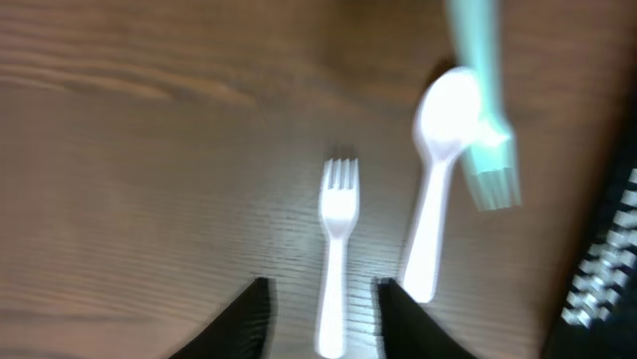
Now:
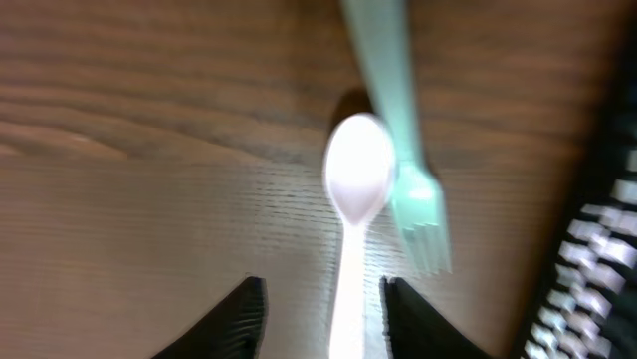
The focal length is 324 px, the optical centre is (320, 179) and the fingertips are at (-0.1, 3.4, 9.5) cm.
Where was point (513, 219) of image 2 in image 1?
[565, 167]
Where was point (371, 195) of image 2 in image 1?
[459, 136]
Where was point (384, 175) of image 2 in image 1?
[474, 119]
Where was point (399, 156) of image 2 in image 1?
[483, 106]
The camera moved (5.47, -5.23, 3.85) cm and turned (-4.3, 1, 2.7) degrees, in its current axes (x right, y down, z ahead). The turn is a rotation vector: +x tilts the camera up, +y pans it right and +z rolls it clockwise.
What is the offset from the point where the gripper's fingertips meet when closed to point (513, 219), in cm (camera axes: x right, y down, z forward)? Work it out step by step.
In image 1: (565, 167)
Lens distortion: small
Without the rotation = (565, 167) rotated by (4.3, -1, -2.7) degrees = (556, 131)
Shift in y = 131 − 219 = -88 px
Pixels from centre = 131 − 179 = -48 px
Depth = (focal length × move down − pixels from centre × move ahead) / shift = (324 × (-5.23) − (-48) × 3.85) / (-88) = (-1694.52 − (-184.8)) / (-88) = -1509.72 / (-88) = 17.2 cm
Right of the camera = (x − centre x) × depth / focal length = (513 − 320) × 17.2 / 324 = 10.2 cm
Down from the camera = (y − centre y) × depth / focal length = (219 − 179) × 17.2 / 324 = 2.1 cm
Offset = (right, down, depth) − fingertips = (10.2, 2.1, 17.2) − (-0.1, 3.4, 9.5) = (10.3, -1.3, 7.7) cm
Would closing now pinch that exact spot? no
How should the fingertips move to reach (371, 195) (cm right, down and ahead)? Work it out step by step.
In image 1: (459, 136)
Lens distortion: small
Without the rotation = (459, 136) rotated by (4.3, -1, -2.7) degrees = (451, 105)
Shift in y = 105 − 195 = -90 px
Pixels from centre = 105 − 179 = -74 px
Depth = (focal length × move down − pixels from centre × move ahead) / shift = (324 × (-5.23) − (-74) × 3.85) / (-90) = (-1694.52 − (-284.9)) / (-90) = -1409.62 / (-90) = 15.7 cm
Right of the camera = (x − centre x) × depth / focal length = (371 − 320) × 15.7 / 324 = 2.5 cm
Down from the camera = (y − centre y) × depth / focal length = (195 − 179) × 15.7 / 324 = 0.8 cm
Offset = (right, down, depth) − fingertips = (2.5, 0.8, 15.7) − (-0.1, 3.4, 9.5) = (2.6, -2.6, 6.2) cm
Would closing now pinch that exact spot? no
